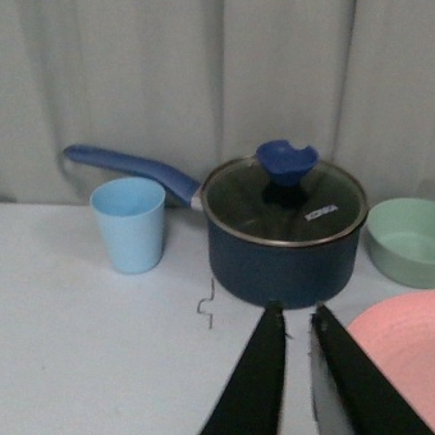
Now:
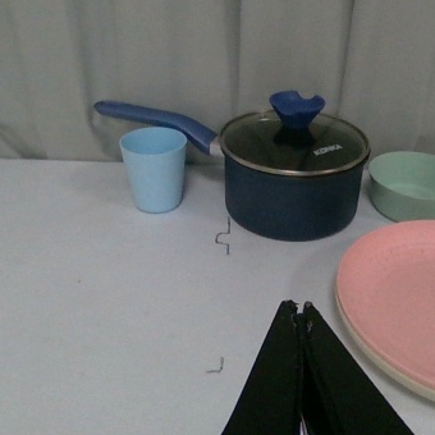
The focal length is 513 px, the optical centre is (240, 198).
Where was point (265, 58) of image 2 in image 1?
[252, 101]
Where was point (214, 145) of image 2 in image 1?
[196, 199]
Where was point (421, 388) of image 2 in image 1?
out of view
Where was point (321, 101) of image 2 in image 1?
[314, 155]
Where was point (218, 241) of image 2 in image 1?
[200, 310]
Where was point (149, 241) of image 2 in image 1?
[123, 311]
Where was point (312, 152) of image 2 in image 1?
[304, 216]
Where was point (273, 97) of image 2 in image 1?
[260, 150]
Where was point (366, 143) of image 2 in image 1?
[364, 198]
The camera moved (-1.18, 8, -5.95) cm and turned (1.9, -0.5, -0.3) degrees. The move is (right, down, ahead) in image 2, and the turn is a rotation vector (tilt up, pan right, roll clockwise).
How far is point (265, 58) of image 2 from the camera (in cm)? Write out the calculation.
Same point in image 1: (252, 101)
Lens distortion: small
With the camera's turn undone = (252, 101) rotated by (-1.9, 0.5, 0.3) degrees = (257, 119)
Disparity in y = 119 − 58 = 61 px
Pixels from centre = 119 − 198 = -79 px
Depth = (focal length × move down − pixels from centre × move ahead) / disparity = (513 × 8 − (-79) × (-5.95)) / 61 = (4104 − 470.05) / 61 = 3633.95 / 61 = 59.6 cm
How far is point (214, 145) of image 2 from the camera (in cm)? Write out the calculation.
Same point in image 1: (196, 199)
Lens distortion: small
With the camera's turn undone = (196, 199) rotated by (-1.9, 0.5, 0.3) degrees = (200, 216)
Disparity in y = 216 − 145 = 71 px
Pixels from centre = 216 − 198 = 18 px
Depth = (focal length × move down − pixels from centre × move ahead) / disparity = (513 × 8 − 18 × (-5.95)) / 71 = (4104 − (-107.1)) / 71 = 4211.1 / 71 = 59.3 cm
